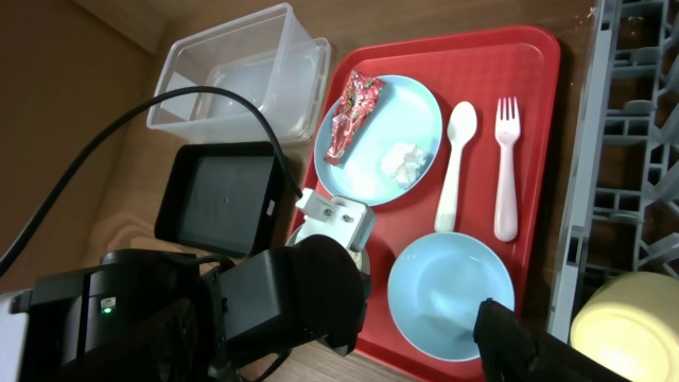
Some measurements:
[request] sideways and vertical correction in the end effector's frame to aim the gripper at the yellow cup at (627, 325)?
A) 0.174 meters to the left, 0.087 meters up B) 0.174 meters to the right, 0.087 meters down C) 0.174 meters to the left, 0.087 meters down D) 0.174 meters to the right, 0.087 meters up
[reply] B
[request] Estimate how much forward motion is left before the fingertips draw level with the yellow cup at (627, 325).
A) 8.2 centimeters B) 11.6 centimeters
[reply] A
